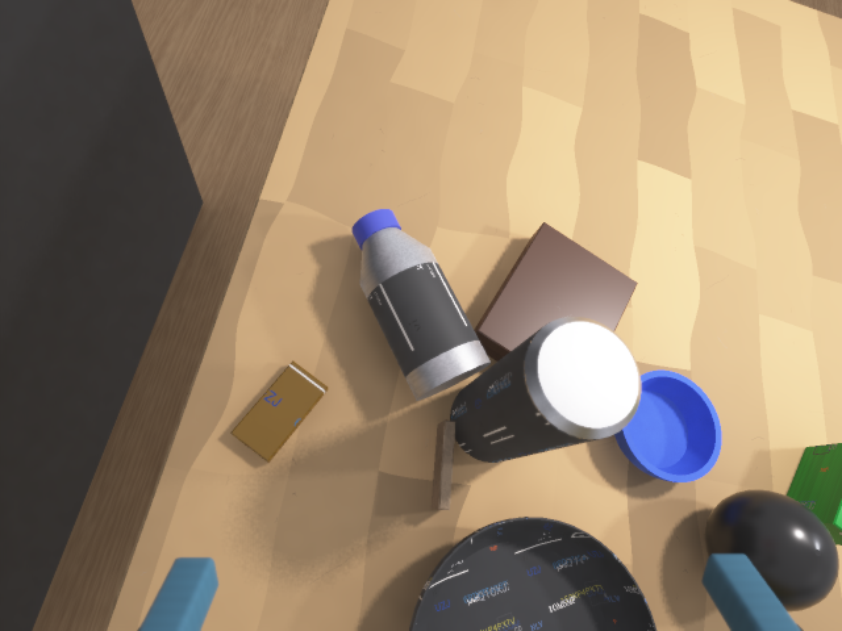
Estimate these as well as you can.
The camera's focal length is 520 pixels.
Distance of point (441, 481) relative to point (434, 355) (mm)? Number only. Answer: 73
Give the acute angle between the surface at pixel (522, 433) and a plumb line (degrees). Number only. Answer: 0
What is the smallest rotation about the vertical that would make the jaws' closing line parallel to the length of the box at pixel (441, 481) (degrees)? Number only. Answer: 85
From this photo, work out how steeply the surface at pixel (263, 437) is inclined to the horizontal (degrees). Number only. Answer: 0
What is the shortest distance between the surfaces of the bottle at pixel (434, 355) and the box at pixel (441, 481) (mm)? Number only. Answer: 18
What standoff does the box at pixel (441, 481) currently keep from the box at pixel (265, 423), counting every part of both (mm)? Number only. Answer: 73
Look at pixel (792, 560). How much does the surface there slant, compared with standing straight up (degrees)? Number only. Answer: 65
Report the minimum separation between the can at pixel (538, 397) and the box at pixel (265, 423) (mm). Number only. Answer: 79
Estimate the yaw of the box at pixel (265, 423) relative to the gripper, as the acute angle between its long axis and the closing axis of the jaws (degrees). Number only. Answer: 55
